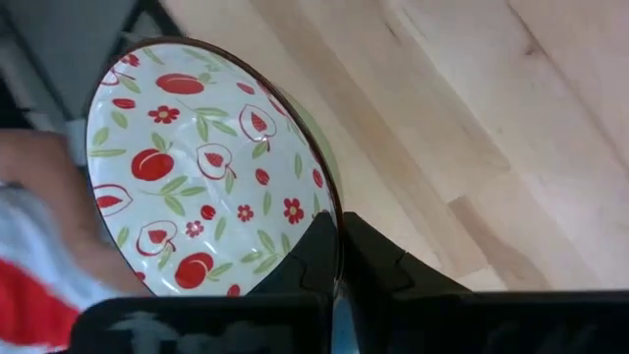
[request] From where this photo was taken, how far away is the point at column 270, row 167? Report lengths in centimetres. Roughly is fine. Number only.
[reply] 14
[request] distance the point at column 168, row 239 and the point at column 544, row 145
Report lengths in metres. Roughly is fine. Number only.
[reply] 0.21
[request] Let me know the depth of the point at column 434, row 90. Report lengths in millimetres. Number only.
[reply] 199
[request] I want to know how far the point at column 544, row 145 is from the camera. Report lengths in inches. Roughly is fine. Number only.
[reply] 7
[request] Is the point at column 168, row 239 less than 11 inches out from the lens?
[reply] yes
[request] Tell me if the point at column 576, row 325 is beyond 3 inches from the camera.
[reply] no
